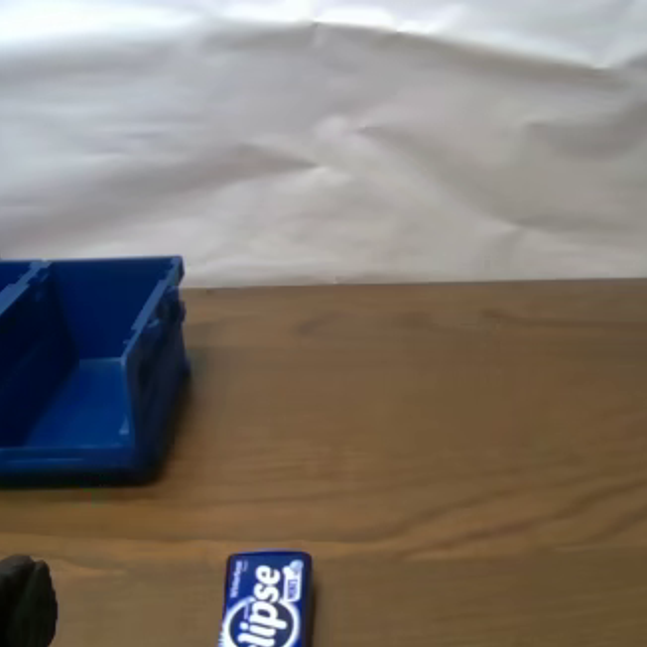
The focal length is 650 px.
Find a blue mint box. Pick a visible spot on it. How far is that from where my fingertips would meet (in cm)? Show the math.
Where the fingertips would meet: at (363, 563), depth ~ 9.9 cm
Blue mint box: at (266, 626), depth ~ 26.3 cm
Ahead = object depth - fingertip depth = 26.3 - 9.9 = 16.4 cm
Right of the fingertips ~ -3.9 cm
Down from the fingertips ~ 7.6 cm
Distance = sqrt(ahead**2 + right**2 + down**2) = sqrt(16.4**2 + (-3.9)**2 + 7.6**2) = 18.5 cm
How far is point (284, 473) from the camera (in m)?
0.383
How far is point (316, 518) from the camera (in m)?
0.350
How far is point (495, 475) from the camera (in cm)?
38.3
